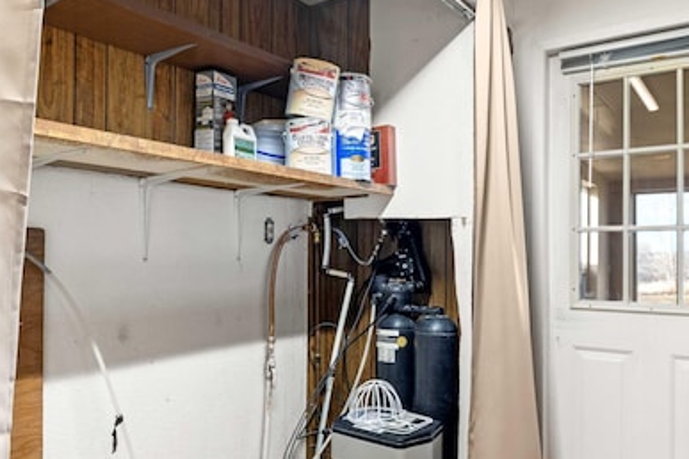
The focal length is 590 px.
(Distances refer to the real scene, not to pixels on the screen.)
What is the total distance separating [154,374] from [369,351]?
959 mm

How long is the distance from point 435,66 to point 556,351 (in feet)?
4.07

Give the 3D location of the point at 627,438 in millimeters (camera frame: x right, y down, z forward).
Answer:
(1090, 806, 2220)

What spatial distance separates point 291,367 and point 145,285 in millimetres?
844

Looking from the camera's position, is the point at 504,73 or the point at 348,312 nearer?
the point at 504,73

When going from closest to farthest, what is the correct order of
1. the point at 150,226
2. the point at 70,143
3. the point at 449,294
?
the point at 70,143, the point at 150,226, the point at 449,294

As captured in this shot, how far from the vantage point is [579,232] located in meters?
2.38

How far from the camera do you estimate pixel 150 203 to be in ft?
6.62

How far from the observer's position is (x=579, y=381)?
7.65 feet

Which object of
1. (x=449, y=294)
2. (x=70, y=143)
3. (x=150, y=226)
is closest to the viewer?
(x=70, y=143)

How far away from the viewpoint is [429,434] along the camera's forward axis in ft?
6.81

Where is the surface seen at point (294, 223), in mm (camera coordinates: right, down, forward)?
(-219, -24, 2612)

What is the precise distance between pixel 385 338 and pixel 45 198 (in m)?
1.32

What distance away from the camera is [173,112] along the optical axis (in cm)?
211

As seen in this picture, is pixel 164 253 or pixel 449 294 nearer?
pixel 164 253

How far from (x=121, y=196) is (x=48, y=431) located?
29.5 inches

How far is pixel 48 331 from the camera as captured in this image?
1725mm

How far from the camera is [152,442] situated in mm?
1998

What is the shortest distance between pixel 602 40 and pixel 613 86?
0.60ft

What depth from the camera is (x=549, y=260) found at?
2.40 m

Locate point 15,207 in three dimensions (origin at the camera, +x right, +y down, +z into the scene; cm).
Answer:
(-43, -3, 77)

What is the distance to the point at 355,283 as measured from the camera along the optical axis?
2.64 m

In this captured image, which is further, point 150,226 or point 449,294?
point 449,294
